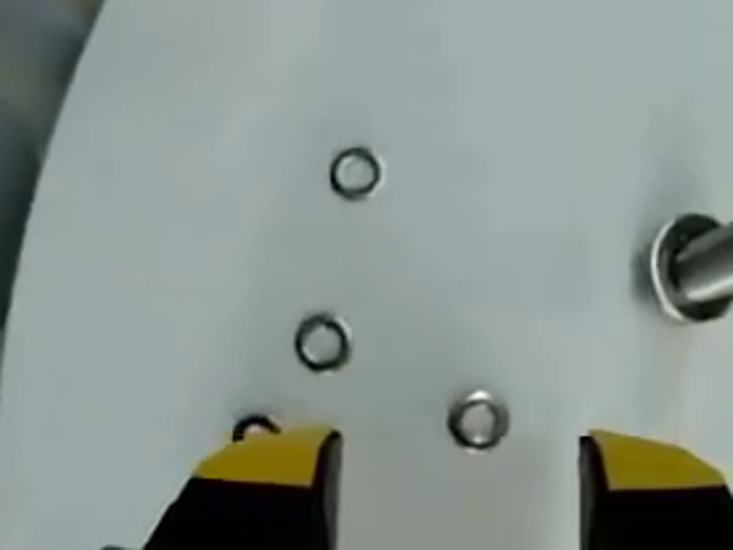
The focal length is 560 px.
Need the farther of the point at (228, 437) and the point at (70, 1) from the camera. the point at (70, 1)
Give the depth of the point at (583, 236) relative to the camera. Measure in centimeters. 17.9 cm
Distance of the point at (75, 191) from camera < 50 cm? yes
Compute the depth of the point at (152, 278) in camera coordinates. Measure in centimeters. 19.3 cm
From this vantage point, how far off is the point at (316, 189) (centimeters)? 19.2 cm
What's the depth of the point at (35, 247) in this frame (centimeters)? 20.1 cm
